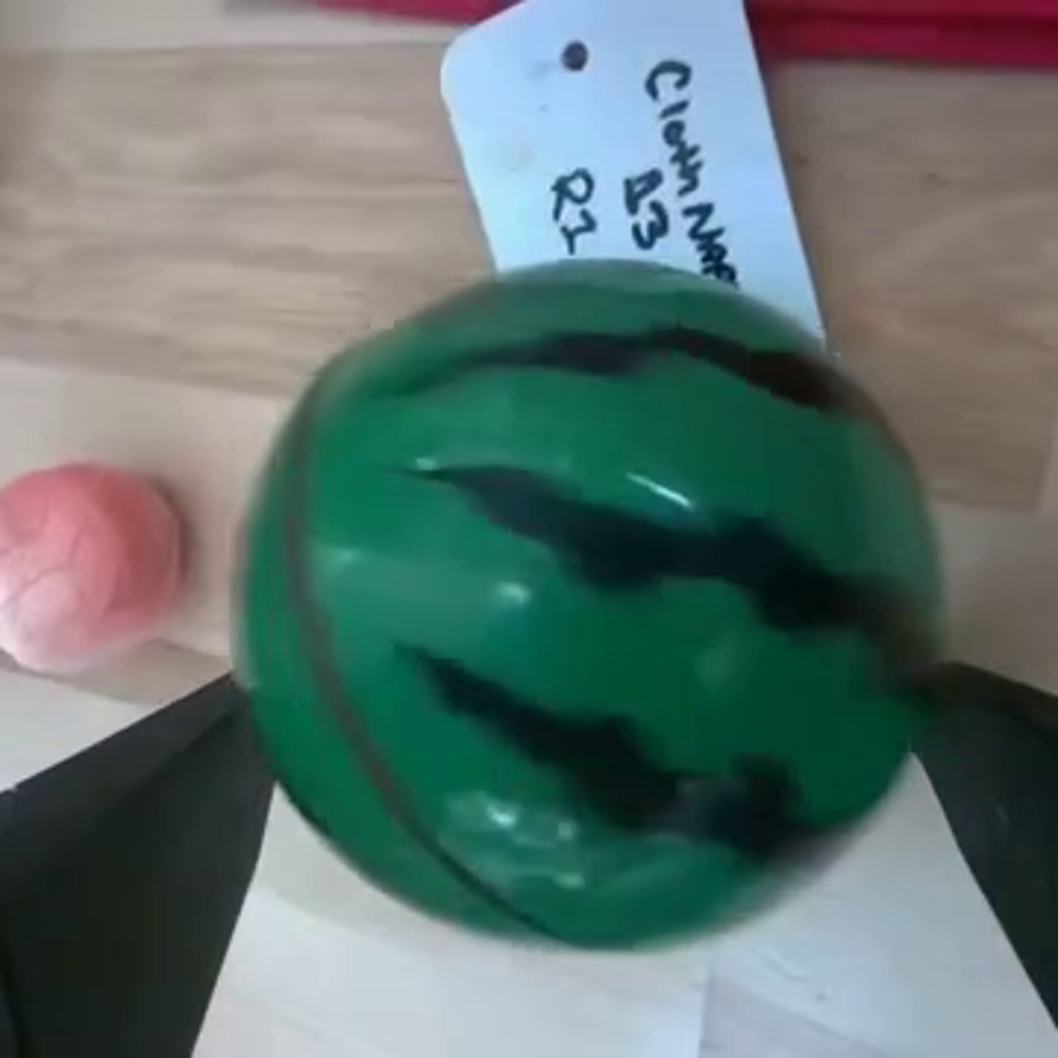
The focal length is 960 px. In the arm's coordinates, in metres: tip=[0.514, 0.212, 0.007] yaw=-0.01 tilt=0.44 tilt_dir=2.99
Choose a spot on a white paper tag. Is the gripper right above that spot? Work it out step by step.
White paper tag: pixel (633, 148)
Where the gripper would land: (605, 695)
Error right in the picture ≈ -0.001 m
Error up in the picture ≈ 0.059 m
Picture right, in the arm's axes = (cos(yaw), sin(yaw)) = (cos(-0.01), sin(-0.01)) = (1.000, -0.010)
Picture up, in the arm's axes = (-sin(yaw), cos(yaw)) = (0.010, 1.000)
Move = error right * picture right + error up * picture up = -0.001 * (1.000, -0.010) + 0.059 * (0.010, 1.000) = (0.000, 0.059) m
Goal = tip + move = (0.514, 0.212) + (0.000, 0.059) = (0.514, 0.271) m
Length of the move = sqrt(0.000^2 + 0.059^2) = 0.059 m
Lined up (within 0.02 m)? 0.059 >= 0.02, so no
